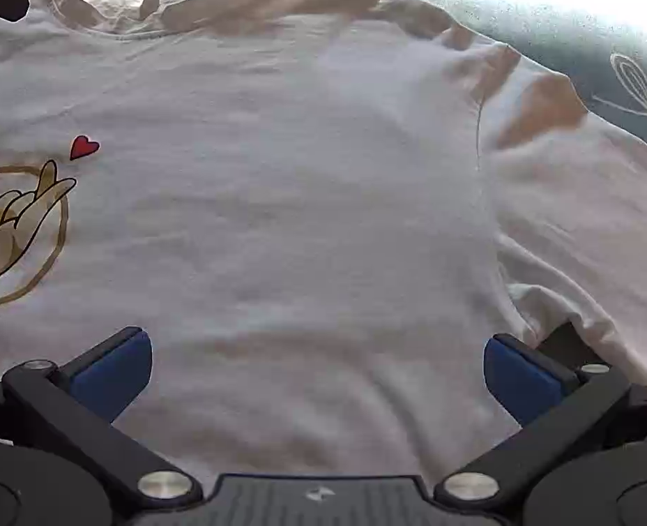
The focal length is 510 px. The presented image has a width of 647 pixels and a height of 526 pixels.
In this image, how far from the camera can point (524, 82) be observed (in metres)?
0.251

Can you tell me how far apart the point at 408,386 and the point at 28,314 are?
0.148m

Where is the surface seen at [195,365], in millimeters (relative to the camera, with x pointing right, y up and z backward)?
(-45, -37, -178)

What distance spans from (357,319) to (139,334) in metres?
0.086

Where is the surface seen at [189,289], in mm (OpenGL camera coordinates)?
(-50, -11, -192)

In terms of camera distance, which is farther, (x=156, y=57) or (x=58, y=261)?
(x=156, y=57)

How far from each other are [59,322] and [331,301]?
105 millimetres

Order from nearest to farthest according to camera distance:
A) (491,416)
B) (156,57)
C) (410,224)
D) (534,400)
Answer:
1. (534,400)
2. (491,416)
3. (410,224)
4. (156,57)

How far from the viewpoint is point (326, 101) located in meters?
0.240

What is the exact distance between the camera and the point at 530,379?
0.350 feet

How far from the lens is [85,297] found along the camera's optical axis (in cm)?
18.8

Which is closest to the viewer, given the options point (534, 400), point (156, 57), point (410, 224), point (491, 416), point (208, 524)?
point (208, 524)

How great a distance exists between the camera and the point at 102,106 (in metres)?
0.238

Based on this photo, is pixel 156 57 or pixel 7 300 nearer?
pixel 7 300

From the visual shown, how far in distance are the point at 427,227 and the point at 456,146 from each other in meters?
0.049

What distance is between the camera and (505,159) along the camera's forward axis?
22.7 cm

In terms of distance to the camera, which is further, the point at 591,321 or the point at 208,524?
the point at 591,321

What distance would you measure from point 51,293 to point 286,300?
0.095 m

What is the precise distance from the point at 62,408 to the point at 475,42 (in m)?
0.274

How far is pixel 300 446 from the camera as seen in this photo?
16.7cm

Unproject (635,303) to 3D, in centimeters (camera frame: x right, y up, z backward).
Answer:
(13.3, -2.0, -19.4)

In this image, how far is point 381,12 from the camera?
0.907 ft

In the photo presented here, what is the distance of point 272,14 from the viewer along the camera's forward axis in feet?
0.903
